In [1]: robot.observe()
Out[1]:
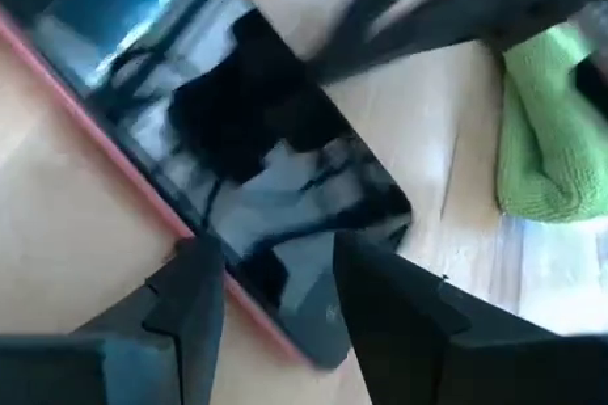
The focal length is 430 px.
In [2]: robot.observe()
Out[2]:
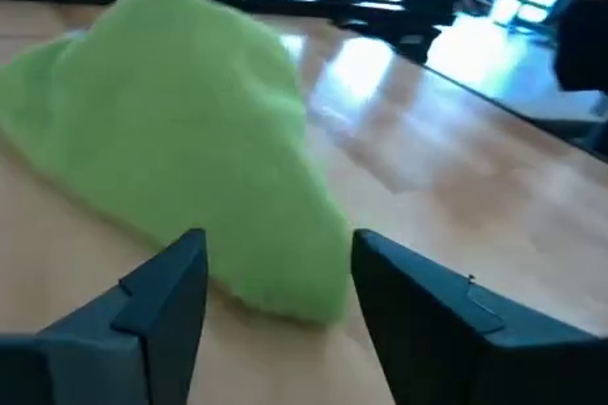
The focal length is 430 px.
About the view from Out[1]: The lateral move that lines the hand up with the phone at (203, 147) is 2 centimetres left.
